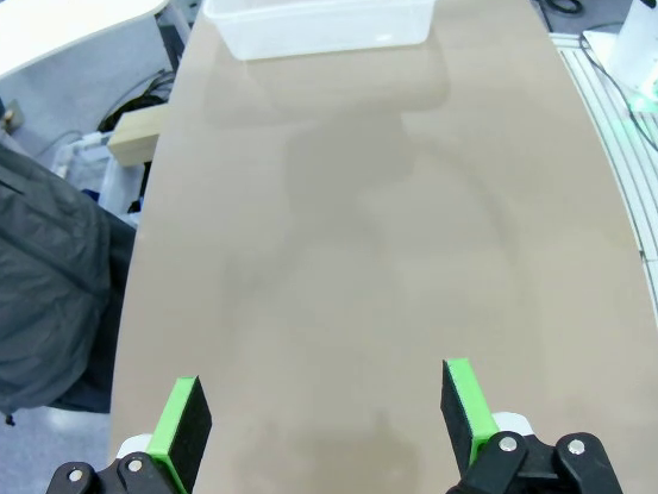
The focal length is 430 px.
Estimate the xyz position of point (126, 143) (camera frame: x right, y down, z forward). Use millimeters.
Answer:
(-774, -402, 1506)

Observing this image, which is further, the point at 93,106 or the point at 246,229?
the point at 93,106

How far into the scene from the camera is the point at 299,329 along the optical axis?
16.65 inches

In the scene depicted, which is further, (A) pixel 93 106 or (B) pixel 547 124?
(A) pixel 93 106

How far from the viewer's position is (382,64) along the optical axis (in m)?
0.571

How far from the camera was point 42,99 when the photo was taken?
2.149 meters

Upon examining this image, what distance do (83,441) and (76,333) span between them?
106.5 cm

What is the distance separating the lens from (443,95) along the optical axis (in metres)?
0.534

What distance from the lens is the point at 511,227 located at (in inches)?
17.43

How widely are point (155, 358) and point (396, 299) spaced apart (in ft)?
0.858

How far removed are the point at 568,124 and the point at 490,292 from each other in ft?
0.880

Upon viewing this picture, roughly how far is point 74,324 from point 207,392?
0.261m

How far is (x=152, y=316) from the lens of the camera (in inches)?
17.59

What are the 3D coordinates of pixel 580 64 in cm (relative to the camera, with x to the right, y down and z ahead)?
(51.0, -37.1, 72.0)

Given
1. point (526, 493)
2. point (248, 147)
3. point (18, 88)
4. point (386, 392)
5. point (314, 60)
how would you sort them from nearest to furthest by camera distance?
point (526, 493)
point (386, 392)
point (248, 147)
point (314, 60)
point (18, 88)

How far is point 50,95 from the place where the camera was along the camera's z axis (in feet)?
7.030

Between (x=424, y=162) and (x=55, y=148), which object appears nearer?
(x=424, y=162)

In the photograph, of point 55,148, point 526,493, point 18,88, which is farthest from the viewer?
point 18,88

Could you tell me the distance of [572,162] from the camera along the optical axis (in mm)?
468

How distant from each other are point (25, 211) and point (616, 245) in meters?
0.714

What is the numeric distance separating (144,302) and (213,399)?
0.460 feet

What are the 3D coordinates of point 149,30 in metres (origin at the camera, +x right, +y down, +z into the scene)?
(-1.075, -1.317, 2.231)

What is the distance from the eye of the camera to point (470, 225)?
0.450 metres
